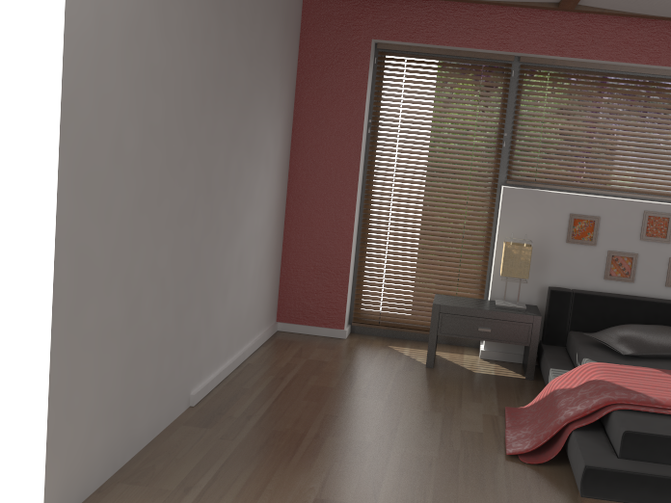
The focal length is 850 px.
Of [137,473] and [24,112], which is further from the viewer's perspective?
[137,473]

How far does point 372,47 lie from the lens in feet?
19.5

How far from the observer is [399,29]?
5.84 m

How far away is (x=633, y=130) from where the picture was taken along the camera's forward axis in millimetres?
5822

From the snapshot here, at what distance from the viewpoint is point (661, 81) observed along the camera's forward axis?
5.76m

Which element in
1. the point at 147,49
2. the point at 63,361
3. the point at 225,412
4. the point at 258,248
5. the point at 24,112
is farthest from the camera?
the point at 258,248

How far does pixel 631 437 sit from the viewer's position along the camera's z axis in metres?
3.53

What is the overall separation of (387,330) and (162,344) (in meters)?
2.71

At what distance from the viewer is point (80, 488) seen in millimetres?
3142

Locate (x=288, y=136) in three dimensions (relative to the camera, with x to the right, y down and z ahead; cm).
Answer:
(-32, -79, 595)

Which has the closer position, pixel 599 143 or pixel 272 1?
pixel 272 1

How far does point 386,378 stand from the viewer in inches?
204

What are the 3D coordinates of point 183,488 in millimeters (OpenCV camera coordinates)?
(-592, 925, 3362)

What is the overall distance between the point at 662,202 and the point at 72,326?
424 centimetres

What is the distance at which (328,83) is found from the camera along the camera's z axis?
19.5 ft

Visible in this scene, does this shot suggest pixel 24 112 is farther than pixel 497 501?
No

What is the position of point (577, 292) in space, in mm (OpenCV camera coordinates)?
(1606, 271, 5568)

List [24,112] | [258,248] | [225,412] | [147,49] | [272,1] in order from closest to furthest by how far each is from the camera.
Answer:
[24,112] → [147,49] → [225,412] → [272,1] → [258,248]

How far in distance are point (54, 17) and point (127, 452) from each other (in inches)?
70.1

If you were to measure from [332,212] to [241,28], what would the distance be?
5.97 ft

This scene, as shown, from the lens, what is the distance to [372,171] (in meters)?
6.20

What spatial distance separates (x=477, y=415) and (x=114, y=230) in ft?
7.59

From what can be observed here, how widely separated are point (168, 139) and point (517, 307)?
9.12 feet
